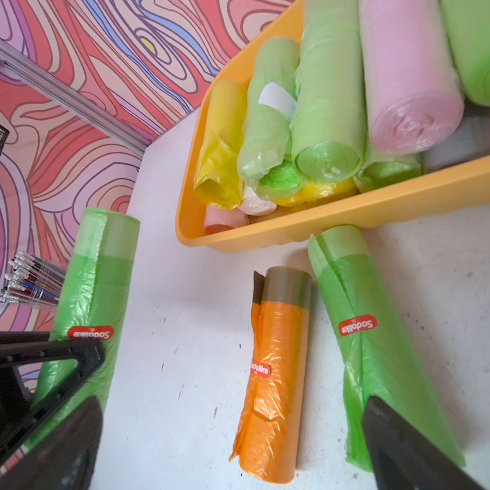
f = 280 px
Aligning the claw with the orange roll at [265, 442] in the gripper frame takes 1 in to the right and 5 in down.
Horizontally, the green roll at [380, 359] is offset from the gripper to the right.
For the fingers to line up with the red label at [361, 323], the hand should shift 3 in to the right.
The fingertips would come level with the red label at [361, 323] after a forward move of 3 in.
